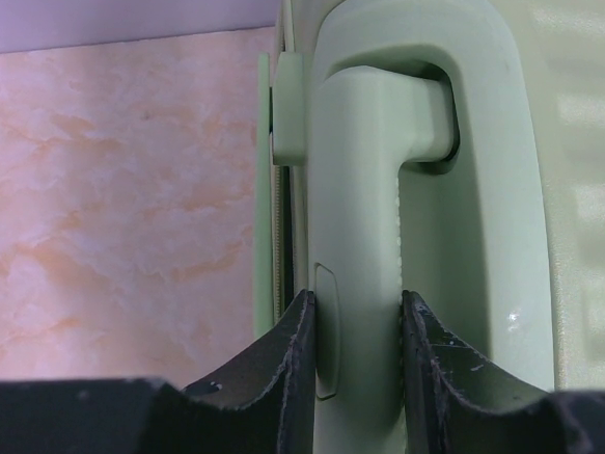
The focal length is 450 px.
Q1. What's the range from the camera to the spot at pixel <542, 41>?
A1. 0.139 m

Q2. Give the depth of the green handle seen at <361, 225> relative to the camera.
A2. 0.123 m

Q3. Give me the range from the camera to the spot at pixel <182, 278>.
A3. 0.354 m

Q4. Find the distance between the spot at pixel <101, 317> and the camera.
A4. 0.344 m

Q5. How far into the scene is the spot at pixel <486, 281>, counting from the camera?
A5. 0.118 m

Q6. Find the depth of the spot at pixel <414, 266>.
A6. 0.134 m

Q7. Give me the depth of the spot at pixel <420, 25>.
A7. 0.127 m

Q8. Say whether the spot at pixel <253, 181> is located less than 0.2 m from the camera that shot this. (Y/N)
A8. N

